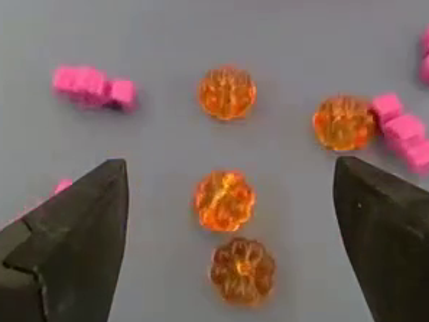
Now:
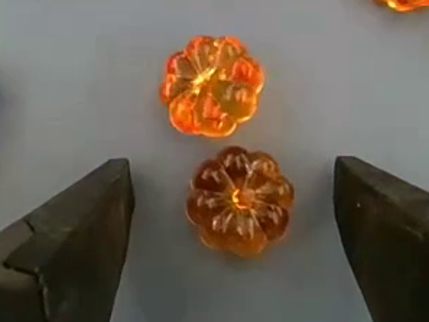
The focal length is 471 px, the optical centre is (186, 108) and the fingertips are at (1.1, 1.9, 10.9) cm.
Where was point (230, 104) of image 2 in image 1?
[234, 212]
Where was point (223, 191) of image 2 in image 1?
[232, 264]
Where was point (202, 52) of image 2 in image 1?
[218, 179]
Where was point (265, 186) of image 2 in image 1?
[257, 261]
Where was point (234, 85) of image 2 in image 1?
[237, 200]
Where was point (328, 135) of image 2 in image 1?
[296, 232]
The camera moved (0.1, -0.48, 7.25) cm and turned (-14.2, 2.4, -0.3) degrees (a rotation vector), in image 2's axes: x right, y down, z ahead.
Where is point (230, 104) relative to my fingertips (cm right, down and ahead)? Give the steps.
Same point in image 1: (234, 212)
Lens distortion: small
Corrected for the turn = (234, 212) rotated by (14.2, -2.4, 0.3) degrees = (213, 94)
Parallax in x = 213 - 230 = -17 px
Pixels from centre = 213 - 186 = 27 px
Depth = (focal length * move right - pixels from centre * move ahead) / parallax = (471 * 0.1 - 27 * 7.25) / (-17) = (47.1 - 195.75) / (-17) = -148.65 / (-17) = 8.7 cm
Right of the camera = (x - centre x) * depth / focal length = (230 - 186) * 8.7 / 471 = 0.8 cm
Down from the camera = (y - centre y) * depth / focal length = (104 - 108) * 8.7 / 471 = -0.1 cm
Offset = (right, down, depth) - fingertips = (0.8, -0.1, 8.7) - (1.1, 1.9, 10.9) = (-0.3, -2.0, -2.2) cm
If I closed now, would that point be between the fingertips? no
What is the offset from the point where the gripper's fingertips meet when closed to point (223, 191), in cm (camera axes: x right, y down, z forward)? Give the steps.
Same point in image 1: (232, 264)
Lens distortion: small
Corrected for the turn = (232, 264) rotated by (14.2, -2.4, 0.3) degrees = (210, 142)
Parallax in y = 142 - 191 = -49 px
Pixels from centre = 142 - 108 = 34 px
Depth = (focal length * move down - pixels from centre * move ahead) / parallax = (471 * (-0.48) - 34 * 7.25) / (-49) = (-226.08 - 246.5) / (-49) = -472.58 / (-49) = 9.6 cm
Right of the camera = (x - centre x) * depth / focal length = (223 - 186) * 9.6 / 471 = 0.8 cm
Down from the camera = (y - centre y) * depth / focal length = (191 - 108) * 9.6 / 471 = 1.7 cm
Offset = (right, down, depth) - fingertips = (0.8, 1.7, 9.6) - (1.1, 1.9, 10.9) = (-0.3, -0.2, -1.3) cm
If I closed now, would that point be between the fingertips? yes
